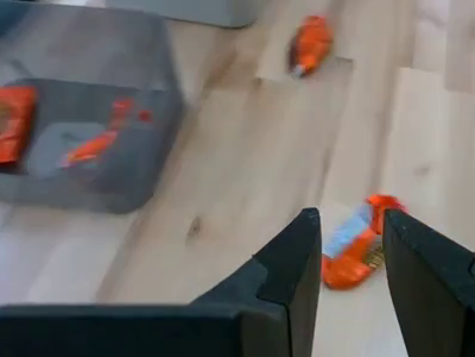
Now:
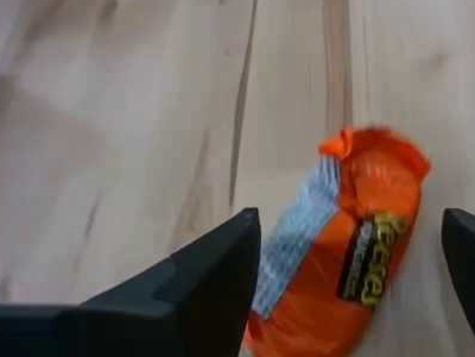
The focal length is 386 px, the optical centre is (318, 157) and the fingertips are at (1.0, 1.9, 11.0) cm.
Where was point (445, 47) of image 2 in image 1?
[431, 165]
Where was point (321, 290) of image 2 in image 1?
[355, 256]
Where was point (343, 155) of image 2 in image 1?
[376, 205]
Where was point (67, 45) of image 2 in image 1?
[230, 98]
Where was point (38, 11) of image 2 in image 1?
[213, 70]
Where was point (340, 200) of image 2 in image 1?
[371, 223]
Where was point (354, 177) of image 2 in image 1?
[378, 216]
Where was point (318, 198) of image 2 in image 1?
[361, 219]
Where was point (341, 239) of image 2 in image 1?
[369, 238]
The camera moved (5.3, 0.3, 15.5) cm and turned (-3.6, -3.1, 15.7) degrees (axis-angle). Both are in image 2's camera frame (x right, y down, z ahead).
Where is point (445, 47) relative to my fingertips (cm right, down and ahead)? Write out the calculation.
Same point in image 1: (431, 165)
Lens distortion: small
With the camera's turn undone = (431, 165) rotated by (3.6, 3.1, -15.7) degrees = (449, 107)
Disparity in y = 107 − 47 = 60 px
Pixels from centre = 107 − 157 = -50 px
Depth = (focal length × move down − pixels from centre × move ahead) ÷ disparity = (386 × 0.3 − (-50) × 15.5) ÷ 60 = (115.8 − (-775)) ÷ 60 = 890.8 ÷ 60 = 14.8 cm
Right of the camera = (x − centre x) × depth ÷ focal length = (445 − 318) × 14.8 ÷ 386 = 4.9 cm
Down from the camera = (y − centre y) × depth ÷ focal length = (47 − 157) × 14.8 ÷ 386 = -4.2 cm
From the fingertips = (right, down, depth) − fingertips = (4.9, -4.2, 14.8) − (1.0, 1.9, 11.0) = (3.9, -6.1, 3.8) cm
Would the fingertips close on that exact spot? no
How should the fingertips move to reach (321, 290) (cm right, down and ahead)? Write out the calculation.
Same point in image 1: (355, 256)
Lens distortion: small
With the camera's turn undone = (355, 256) rotated by (3.6, 3.1, -15.7) degrees = (397, 215)
Disparity in x = 397 − 321 = 76 px
Pixels from centre = 397 − 318 = 79 px
Depth = (focal length × move right − pixels from centre × move ahead) ÷ disparity = (386 × 5.3 − 79 × 15.5) ÷ 76 = (2045.8 − 1224.5) ÷ 76 = 821.3 ÷ 76 = 10.8 cm
Right of the camera = (x − centre x) × depth ÷ focal length = (321 − 318) × 10.8 ÷ 386 = 0.1 cm
Down from the camera = (y − centre y) × depth ÷ focal length = (290 − 157) × 10.8 ÷ 386 = 3.7 cm
From the fingertips = (right, down, depth) − fingertips = (0.1, 3.7, 10.8) − (1.0, 1.9, 11.0) = (-0.9, 1.8, -0.2) cm
Would the fingertips close on that exact spot? maybe
